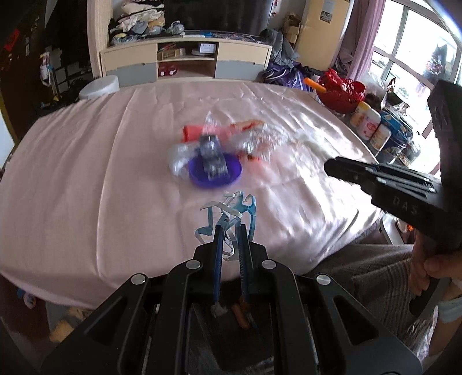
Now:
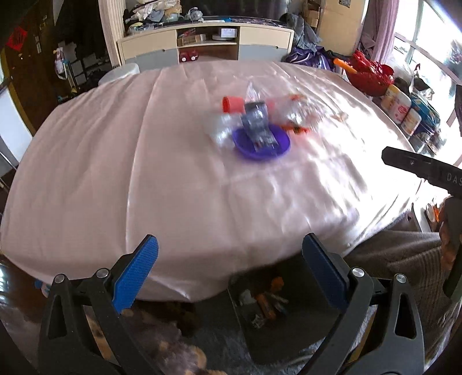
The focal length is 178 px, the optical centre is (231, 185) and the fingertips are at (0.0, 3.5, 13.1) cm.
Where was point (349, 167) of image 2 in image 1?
[302, 190]
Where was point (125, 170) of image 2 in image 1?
[96, 194]
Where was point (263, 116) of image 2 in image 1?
[215, 147]
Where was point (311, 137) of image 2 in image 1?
[265, 163]
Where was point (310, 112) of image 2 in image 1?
[263, 140]
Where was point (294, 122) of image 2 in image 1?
[245, 151]
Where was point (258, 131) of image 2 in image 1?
[211, 161]
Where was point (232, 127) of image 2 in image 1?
[187, 158]
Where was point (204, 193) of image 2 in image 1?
[161, 219]
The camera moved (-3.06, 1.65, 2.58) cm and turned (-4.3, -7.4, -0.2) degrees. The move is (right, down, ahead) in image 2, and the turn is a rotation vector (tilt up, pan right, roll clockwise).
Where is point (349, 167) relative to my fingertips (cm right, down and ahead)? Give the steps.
In image 1: (302, 190)
Lens distortion: too large to triangulate
Depth ~ 22.3 cm
Right of the camera ~ 17.5 cm
Down from the camera ~ -2.7 cm
From the fingertips = (right, down, depth) - fingertips = (17.5, -2.7, 22.3) - (0.0, 3.5, 13.1) = (17.5, -6.2, 9.2) cm
Would the fingertips close on that exact spot? no
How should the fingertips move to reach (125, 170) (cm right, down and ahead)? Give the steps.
In image 1: (96, 194)
Lens distortion: too large to triangulate
Depth ~ 20.0 cm
Right of the camera ~ -13.7 cm
Down from the camera ~ -2.0 cm
From the fingertips = (right, down, depth) - fingertips = (-13.7, -2.0, 20.0) - (0.0, 3.5, 13.1) = (-13.7, -5.5, 6.9) cm
Would the fingertips close on that exact spot? no
